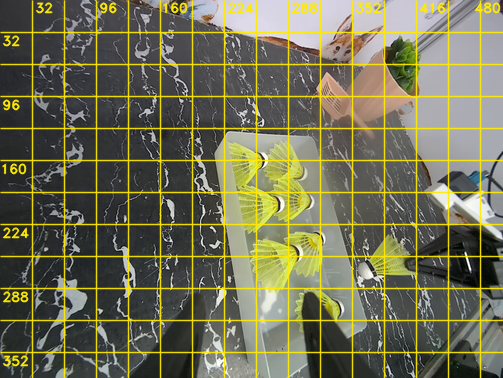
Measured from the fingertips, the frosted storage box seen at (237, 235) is 18.3 cm away.
